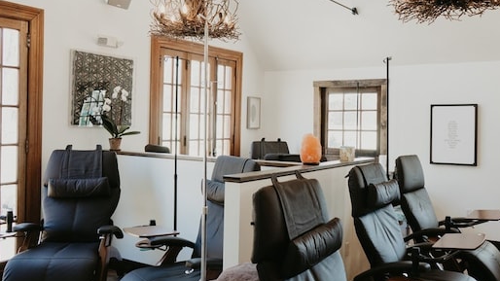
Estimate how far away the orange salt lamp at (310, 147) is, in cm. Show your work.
Opposite edges: (310, 133), (310, 165)
Real size ≈ 24.2 cm
Size in pixels = 165 − 133 = 32 px
Focal length ≈ 480 px
Distance = focal length × real size ÷ size in pixels = 480 × 24.2 ÷ 32 = 363.0 cm
